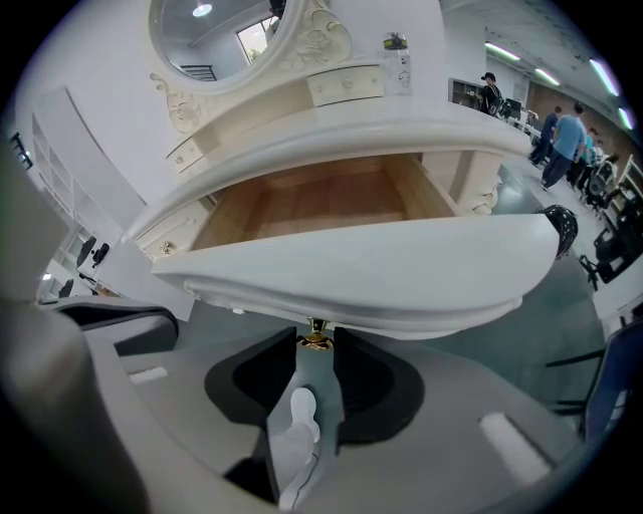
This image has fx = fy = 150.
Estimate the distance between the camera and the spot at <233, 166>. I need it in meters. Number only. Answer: 0.146
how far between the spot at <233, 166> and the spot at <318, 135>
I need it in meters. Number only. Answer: 0.103
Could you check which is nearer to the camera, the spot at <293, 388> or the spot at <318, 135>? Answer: spot at <318, 135>
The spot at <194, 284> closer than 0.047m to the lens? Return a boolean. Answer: False
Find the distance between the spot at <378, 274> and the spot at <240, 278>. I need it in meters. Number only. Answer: 0.086
